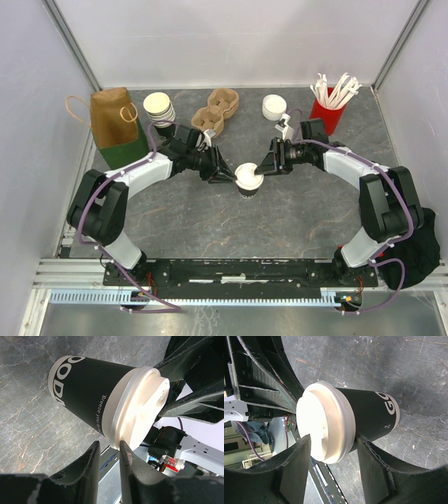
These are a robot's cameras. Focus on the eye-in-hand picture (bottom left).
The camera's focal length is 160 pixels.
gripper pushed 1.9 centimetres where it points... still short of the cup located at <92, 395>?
Yes.
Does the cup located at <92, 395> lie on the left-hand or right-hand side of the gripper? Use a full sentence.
Aligning the TCP with the cup located at <92, 395> requires a shift to the left.
